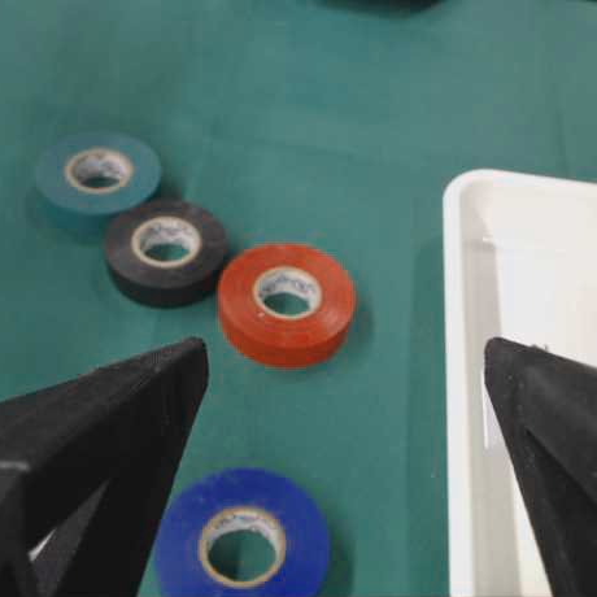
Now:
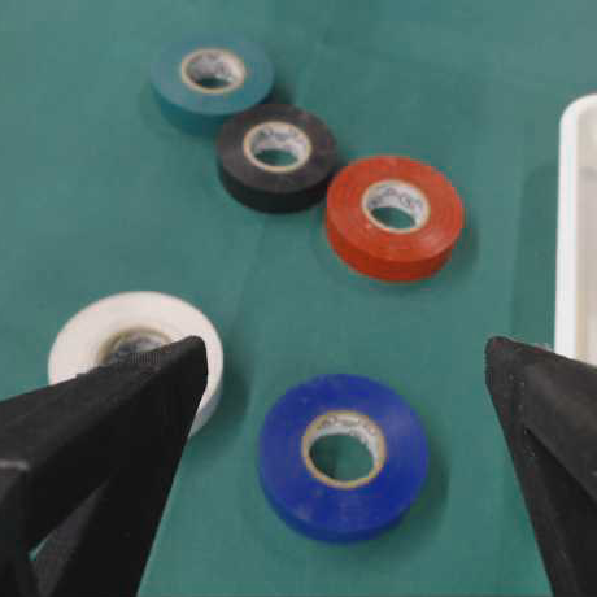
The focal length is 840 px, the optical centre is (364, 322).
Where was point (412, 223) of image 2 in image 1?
[305, 308]
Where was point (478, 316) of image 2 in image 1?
[375, 396]
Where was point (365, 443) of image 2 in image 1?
[266, 537]
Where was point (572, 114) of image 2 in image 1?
[455, 189]
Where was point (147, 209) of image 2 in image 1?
[35, 314]
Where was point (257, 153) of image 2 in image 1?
[147, 249]
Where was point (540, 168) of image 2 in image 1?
[429, 244]
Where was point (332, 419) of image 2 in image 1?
[230, 517]
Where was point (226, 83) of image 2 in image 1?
[113, 182]
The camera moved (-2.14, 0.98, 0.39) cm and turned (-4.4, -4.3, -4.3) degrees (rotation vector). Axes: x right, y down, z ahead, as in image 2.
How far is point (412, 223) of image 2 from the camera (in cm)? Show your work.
In image 1: (305, 308)
Lens distortion: small
Without the rotation = (305, 308) rotated by (4.4, 4.3, 4.3) degrees = (372, 241)
Parallax in x = 372 - 412 = -40 px
Pixels from centre = 372 - 364 = 8 px
Depth = (focal length * move right - pixels from centre * move ahead) / parallax = (840 * (-2.14) - 8 * 0.39) / (-40) = (-1797.6 - 3.12) / (-40) = -1800.72 / (-40) = 45.0 cm
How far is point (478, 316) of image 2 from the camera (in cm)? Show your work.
In image 1: (375, 396)
Lens distortion: small
Without the rotation = (375, 396) rotated by (4.4, 4.3, 4.3) degrees = (435, 334)
Parallax in x = 435 - 478 = -43 px
Pixels from centre = 435 - 364 = 71 px
Depth = (focal length * move right - pixels from centre * move ahead) / parallax = (840 * (-2.14) - 71 * 0.39) / (-43) = (-1797.6 - 27.69) / (-43) = -1825.29 / (-43) = 42.4 cm
